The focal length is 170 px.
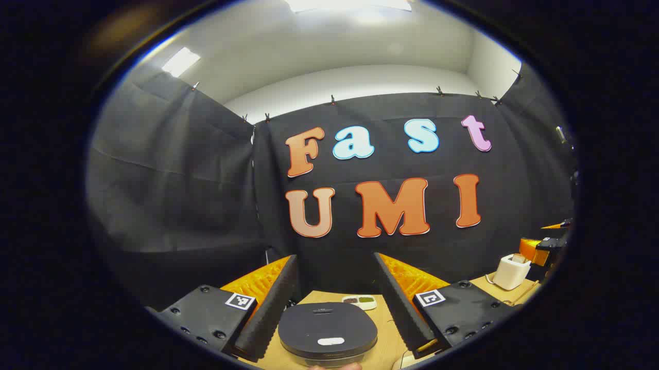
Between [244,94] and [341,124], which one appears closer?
[341,124]

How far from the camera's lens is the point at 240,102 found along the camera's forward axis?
151.3 centimetres

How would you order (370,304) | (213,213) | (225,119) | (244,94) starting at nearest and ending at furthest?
(370,304) → (213,213) → (225,119) → (244,94)

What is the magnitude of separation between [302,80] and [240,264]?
1.741 meters

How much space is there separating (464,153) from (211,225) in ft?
4.465

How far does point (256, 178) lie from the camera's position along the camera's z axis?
3.376 feet

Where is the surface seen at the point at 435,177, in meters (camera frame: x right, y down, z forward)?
(0.512, -0.054, 0.684)

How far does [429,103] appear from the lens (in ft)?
2.449

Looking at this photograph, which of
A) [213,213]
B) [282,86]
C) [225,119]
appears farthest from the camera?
[282,86]

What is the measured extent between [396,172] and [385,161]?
0.084m

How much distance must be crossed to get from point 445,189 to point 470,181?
170mm

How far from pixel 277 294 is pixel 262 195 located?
1.026 metres

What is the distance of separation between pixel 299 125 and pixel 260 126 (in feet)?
1.039

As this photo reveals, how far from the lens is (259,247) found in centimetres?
92.2

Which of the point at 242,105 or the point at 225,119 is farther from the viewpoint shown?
the point at 242,105

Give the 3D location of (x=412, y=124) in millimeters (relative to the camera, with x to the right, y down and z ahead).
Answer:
(447, -392, 758)

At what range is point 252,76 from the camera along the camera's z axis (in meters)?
1.286

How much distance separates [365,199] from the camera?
0.778 meters

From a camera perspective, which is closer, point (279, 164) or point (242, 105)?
point (279, 164)

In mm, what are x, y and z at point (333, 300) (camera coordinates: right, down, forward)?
(15, 573, 572)

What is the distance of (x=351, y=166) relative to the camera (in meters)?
0.835

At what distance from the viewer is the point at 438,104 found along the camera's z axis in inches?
28.54

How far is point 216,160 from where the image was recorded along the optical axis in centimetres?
74.7
